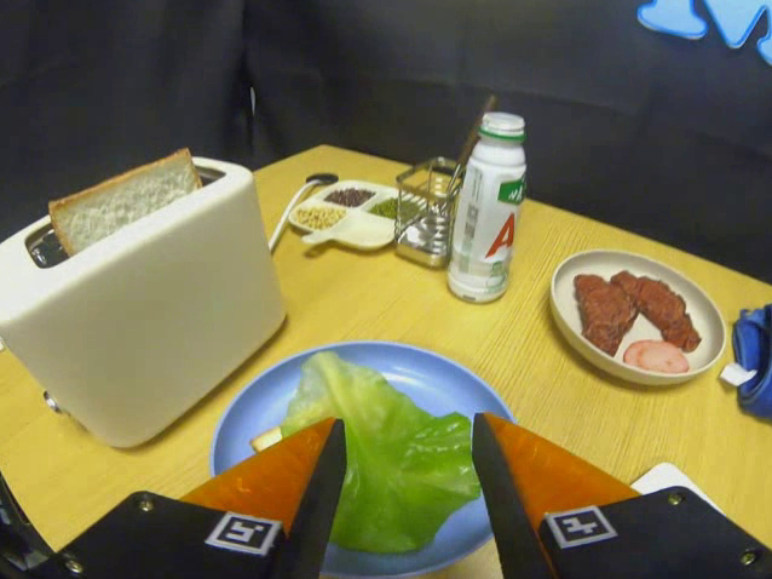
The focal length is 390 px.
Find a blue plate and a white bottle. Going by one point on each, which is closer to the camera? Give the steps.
Blue plate: at (442, 387), depth ~ 27.1 cm
White bottle: at (490, 195), depth ~ 31.6 cm
Compare the depths: 27.1 < 31.6
Closer to the camera: blue plate
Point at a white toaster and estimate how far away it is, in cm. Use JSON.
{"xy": [131, 320], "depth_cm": 18.2}
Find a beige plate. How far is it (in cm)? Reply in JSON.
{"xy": [598, 262], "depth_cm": 42.4}
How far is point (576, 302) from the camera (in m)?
0.377
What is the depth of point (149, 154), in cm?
68.2
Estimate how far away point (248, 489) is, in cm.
8.2
